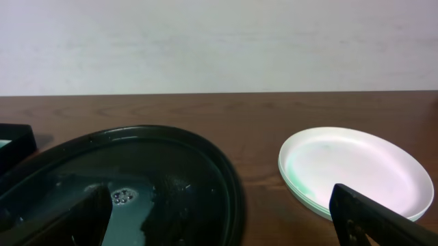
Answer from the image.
Prompt: Robot, how far forward along the gripper's axis is the plates near column 352, row 167 from your fingertips?
Response: Approximately 20.2 centimeters.

